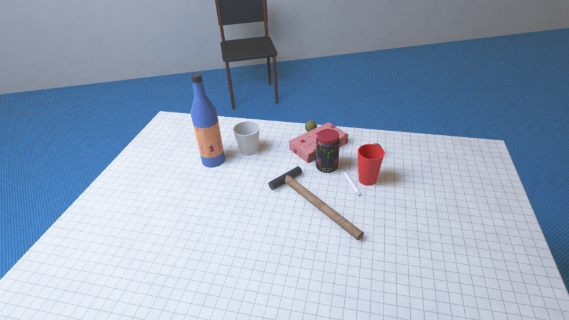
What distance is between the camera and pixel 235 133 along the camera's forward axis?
3.773ft

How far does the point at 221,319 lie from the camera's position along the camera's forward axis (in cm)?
76.1

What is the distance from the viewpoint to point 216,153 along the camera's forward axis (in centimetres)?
113.3

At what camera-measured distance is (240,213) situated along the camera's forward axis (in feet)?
3.270

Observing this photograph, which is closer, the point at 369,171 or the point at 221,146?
the point at 369,171

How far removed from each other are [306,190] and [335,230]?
0.479ft

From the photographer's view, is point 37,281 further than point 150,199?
No

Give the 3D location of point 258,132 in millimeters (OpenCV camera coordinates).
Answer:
(-84, -88, 1160)

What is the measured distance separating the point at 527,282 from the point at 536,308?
6.2cm

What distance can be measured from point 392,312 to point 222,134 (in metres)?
0.822

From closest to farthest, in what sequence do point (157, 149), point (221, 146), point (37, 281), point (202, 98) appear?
point (37, 281) < point (202, 98) < point (221, 146) < point (157, 149)

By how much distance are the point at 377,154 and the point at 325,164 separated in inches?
6.05

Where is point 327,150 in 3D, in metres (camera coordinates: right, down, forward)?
(0.125, -0.027, 1.056)

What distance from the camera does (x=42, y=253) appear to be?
0.916 meters

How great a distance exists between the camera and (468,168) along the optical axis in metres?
1.105

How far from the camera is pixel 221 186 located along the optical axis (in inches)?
42.75

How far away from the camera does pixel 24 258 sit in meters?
0.906
